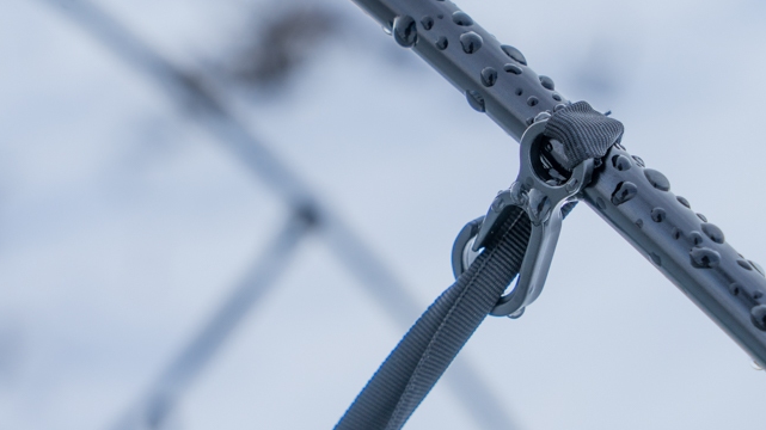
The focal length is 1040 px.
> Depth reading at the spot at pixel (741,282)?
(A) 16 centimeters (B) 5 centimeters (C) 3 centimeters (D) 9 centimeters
(A)
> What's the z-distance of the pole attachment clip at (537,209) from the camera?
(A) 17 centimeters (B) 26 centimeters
(A)
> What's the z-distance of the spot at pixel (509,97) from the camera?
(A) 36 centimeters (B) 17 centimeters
(B)
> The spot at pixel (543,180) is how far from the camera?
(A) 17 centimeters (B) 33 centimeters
(A)
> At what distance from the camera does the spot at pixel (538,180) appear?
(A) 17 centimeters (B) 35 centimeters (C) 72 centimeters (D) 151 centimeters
(A)
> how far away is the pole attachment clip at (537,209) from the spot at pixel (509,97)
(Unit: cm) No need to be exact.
2 centimeters
